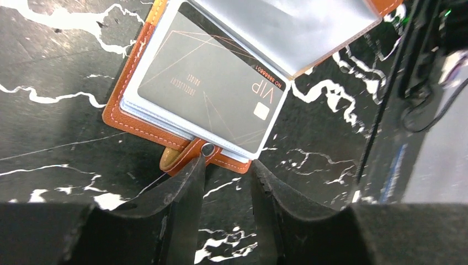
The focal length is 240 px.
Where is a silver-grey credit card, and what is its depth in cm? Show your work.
Location: (207, 81)
Edge pixels: (195, 124), (236, 42)
Size in the image = √((236 − 195)² + (124 − 42)²) = 92 px
Physical size ≈ 5.3 cm
Depth = focal length × physical size / size in the image = 240 × 5.3 / 92 = 13.8 cm
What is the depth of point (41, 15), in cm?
10.5
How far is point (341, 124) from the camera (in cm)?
23.1
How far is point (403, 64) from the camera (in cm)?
26.7
